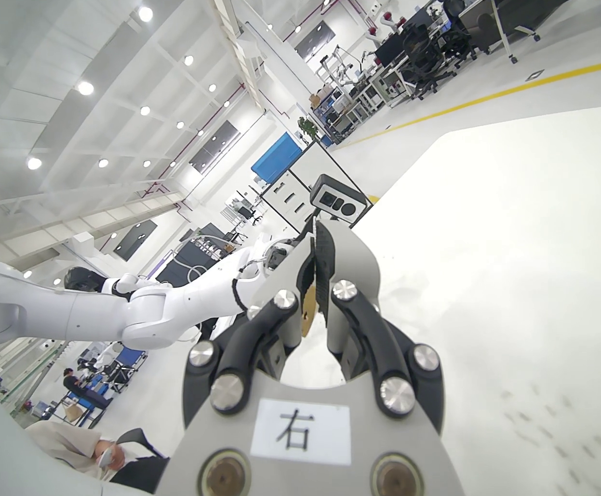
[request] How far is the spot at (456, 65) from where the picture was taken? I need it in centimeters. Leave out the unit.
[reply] 332.3
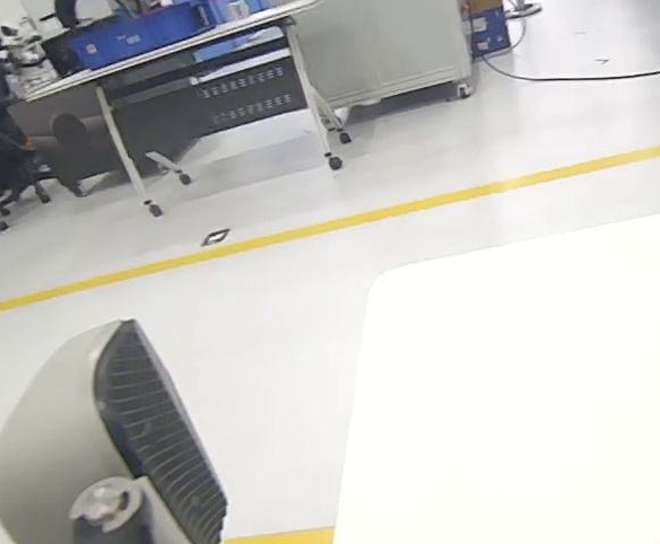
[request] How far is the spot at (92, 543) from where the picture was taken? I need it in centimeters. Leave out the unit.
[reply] 8.0
